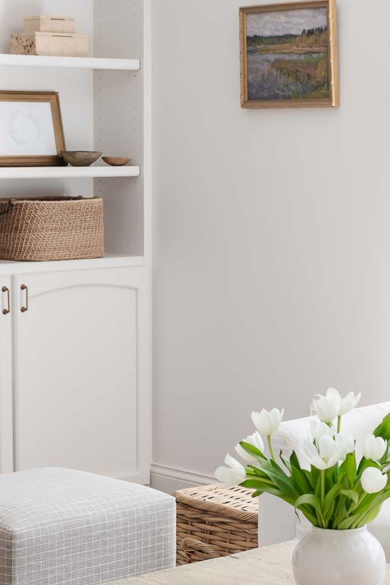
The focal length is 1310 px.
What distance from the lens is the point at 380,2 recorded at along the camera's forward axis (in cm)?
424

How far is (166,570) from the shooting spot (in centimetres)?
265

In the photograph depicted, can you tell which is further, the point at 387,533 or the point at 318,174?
the point at 318,174

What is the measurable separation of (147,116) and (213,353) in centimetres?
95

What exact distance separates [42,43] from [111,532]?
2289 mm

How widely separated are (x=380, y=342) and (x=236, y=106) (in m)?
1.05

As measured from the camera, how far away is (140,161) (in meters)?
5.09

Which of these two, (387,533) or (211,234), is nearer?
(387,533)

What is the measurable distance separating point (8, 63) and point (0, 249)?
664 millimetres

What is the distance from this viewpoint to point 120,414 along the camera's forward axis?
5.04 metres

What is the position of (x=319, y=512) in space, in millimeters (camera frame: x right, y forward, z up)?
(221, 2299, -389)

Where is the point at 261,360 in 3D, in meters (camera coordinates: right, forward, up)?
(0.24, 4.74, -0.25)

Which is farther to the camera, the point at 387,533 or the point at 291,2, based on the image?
the point at 291,2

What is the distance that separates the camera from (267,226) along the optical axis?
4.68m

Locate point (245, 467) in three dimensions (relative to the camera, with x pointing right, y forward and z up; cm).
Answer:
(9, 240, -32)

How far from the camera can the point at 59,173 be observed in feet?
15.8

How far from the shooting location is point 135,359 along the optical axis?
16.6 ft

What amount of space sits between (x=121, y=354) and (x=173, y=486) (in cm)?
56

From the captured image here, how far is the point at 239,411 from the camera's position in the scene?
4854 mm

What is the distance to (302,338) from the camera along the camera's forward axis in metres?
4.58

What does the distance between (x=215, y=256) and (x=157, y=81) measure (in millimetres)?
734
